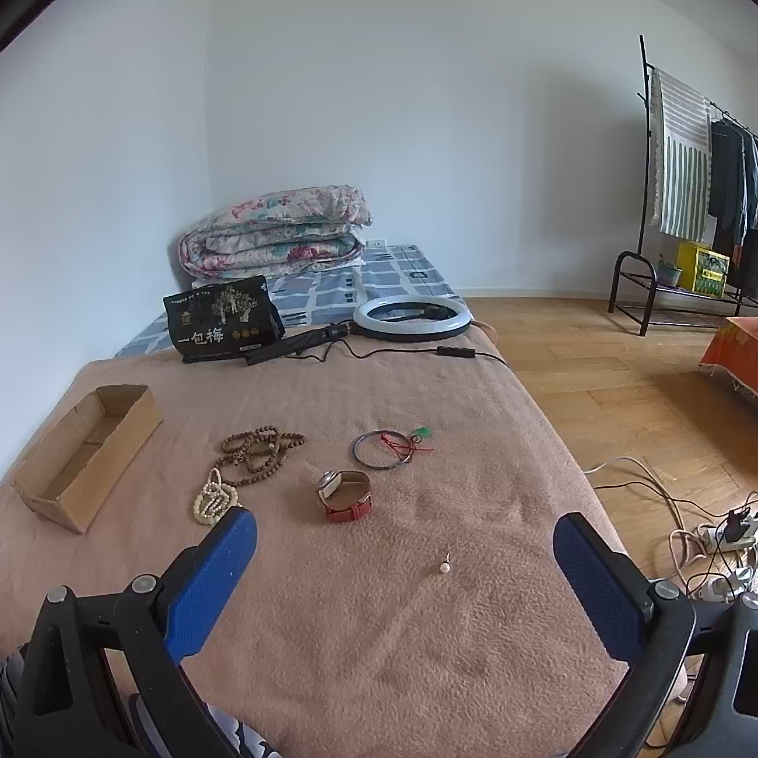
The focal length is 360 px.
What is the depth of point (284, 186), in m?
1.45
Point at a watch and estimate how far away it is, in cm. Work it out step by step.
Pixel: (341, 490)
Edges: (318, 498), (370, 494)
Apparent size = sqrt((370 - 318)**2 + (498 - 494)**2) = 52 px
Physical size ~ 5.7 cm
Distance = focal length * physical size / apparent size = 360 * 5.7 / 52 = 39.5 cm
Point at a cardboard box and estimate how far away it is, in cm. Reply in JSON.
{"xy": [112, 419], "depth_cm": 49.1}
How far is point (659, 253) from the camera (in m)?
1.54
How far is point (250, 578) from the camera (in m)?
0.29
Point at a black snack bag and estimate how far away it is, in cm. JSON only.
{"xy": [216, 322], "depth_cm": 62.5}
